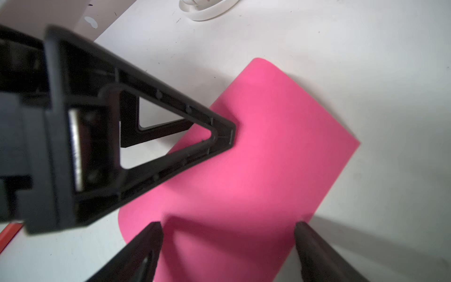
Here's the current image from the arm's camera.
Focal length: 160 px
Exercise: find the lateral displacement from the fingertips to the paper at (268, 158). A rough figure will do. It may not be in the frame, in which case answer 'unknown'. 3 centimetres right or so.
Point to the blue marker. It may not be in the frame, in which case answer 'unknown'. unknown
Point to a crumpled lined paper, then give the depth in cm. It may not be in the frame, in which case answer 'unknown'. unknown
